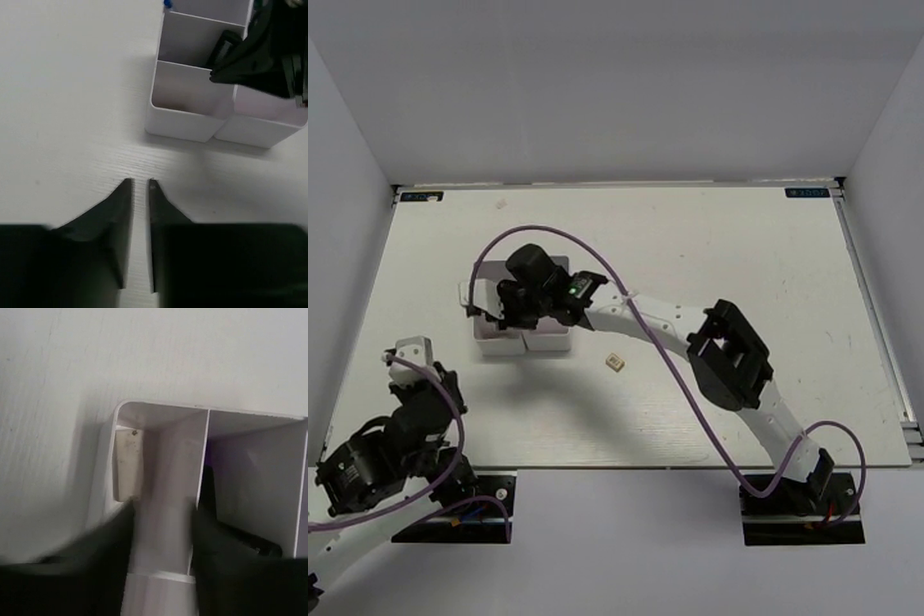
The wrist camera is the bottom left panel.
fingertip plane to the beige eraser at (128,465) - 7cm.
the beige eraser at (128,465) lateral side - Left.
